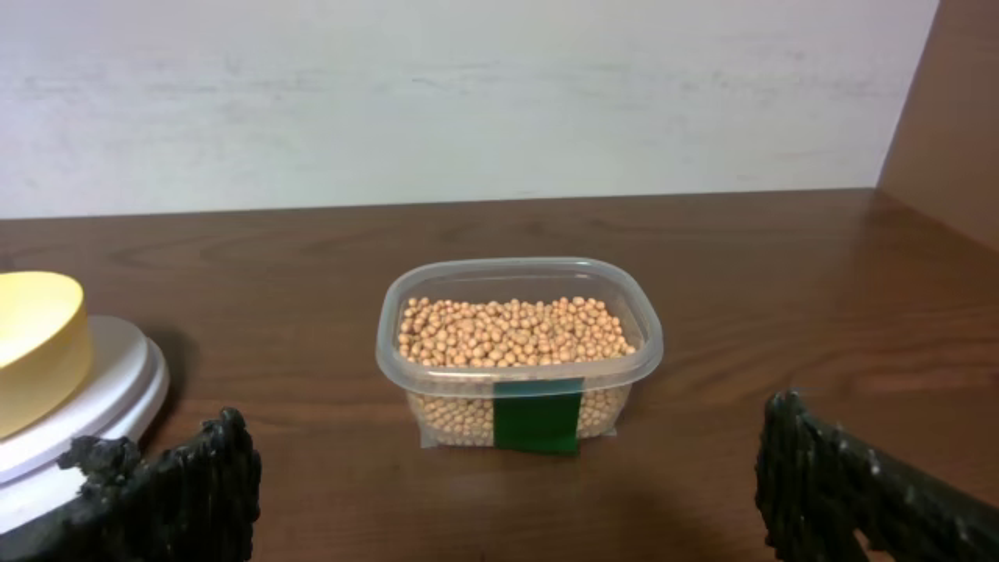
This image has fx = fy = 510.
1. Relative to the bowl at (31, 352), is steering to the right a move away from or toward it?
away from
2. If you were moving the bowl at (31, 352) instead, would you move it left or right, as the camera sees it, to put it dead centre?
right
3. To push the scale at (95, 395) off the farther of the photo's left and right edges, which side of it do I poke, right or left?
left
